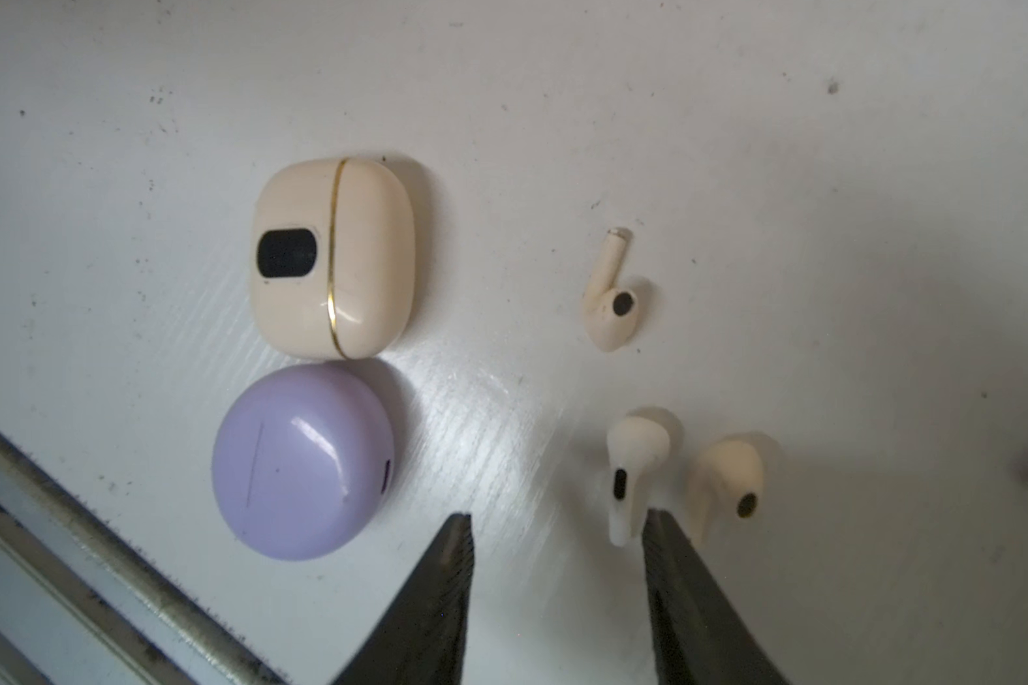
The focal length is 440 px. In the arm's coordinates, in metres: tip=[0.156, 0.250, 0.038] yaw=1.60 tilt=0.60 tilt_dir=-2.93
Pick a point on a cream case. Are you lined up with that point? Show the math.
Cream case: at (335, 226)
Spot straight below the gripper: (567, 491)
Offset right in the image ≈ -0.058 m
Offset up in the image ≈ 0.068 m
Image right, in the arm's axes = (cos(yaw), sin(yaw)) = (cos(1.60), sin(1.60)) = (-0.029, 1.000)
Image up, in the arm's axes = (-sin(yaw), cos(yaw)) = (-1.000, -0.029)
Move = offset right × image right + offset up × image up = -0.058 × (-0.029, 1.000) + 0.068 × (-1.000, -0.029) = (-0.066, -0.060) m
Goal = tip + move = (0.156, 0.250) + (-0.066, -0.060) = (0.090, 0.190) m
Length of the move = √((-0.066)² + (-0.060)²) = 0.089 m
Lined up (within 0.02 m)? 0.089 ≥ 0.02, so no
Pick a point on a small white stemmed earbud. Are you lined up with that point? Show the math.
Small white stemmed earbud: at (727, 473)
Spot straight below the gripper: (567, 491)
Offset right in the image ≈ 0.043 m
Offset up in the image ≈ 0.007 m
Image right, in the arm's axes = (cos(yaw), sin(yaw)) = (cos(1.60), sin(1.60)) = (-0.029, 1.000)
Image up, in the arm's axes = (-sin(yaw), cos(yaw)) = (-1.000, -0.029)
Move = offset right × image right + offset up × image up = 0.043 × (-0.029, 1.000) + 0.007 × (-1.000, -0.029) = (-0.008, 0.043) m
Goal = tip + move = (0.156, 0.250) + (-0.008, 0.043) = (0.148, 0.293) m
Length of the move = √((-0.008)² + 0.043²) = 0.044 m
Lined up (within 0.02 m)? 0.044 ≥ 0.02, so no
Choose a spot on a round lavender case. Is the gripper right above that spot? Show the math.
Round lavender case: at (305, 441)
Spot straight below the gripper: (567, 491)
Offset right in the image ≈ -0.068 m
Offset up in the image ≈ 0.015 m
Image right, in the arm's axes = (cos(yaw), sin(yaw)) = (cos(1.60), sin(1.60)) = (-0.029, 1.000)
Image up, in the arm's axes = (-sin(yaw), cos(yaw)) = (-1.000, -0.029)
Move = offset right × image right + offset up × image up = -0.068 × (-0.029, 1.000) + 0.015 × (-1.000, -0.029) = (-0.013, -0.068) m
Goal = tip + move = (0.156, 0.250) + (-0.013, -0.068) = (0.143, 0.182) m
Length of the move = √((-0.013)² + (-0.068)²) = 0.069 m
Lined up (within 0.02 m)? 0.069 ≥ 0.02, so no
